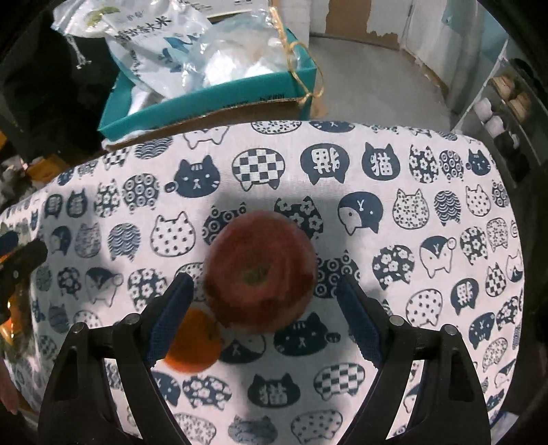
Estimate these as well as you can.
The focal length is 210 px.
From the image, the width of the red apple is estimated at 2.3 inches.
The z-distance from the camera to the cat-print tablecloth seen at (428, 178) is 6.0 inches.
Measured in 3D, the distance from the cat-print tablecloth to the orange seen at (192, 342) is 9.1 inches.
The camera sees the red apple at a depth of 3.8 inches.
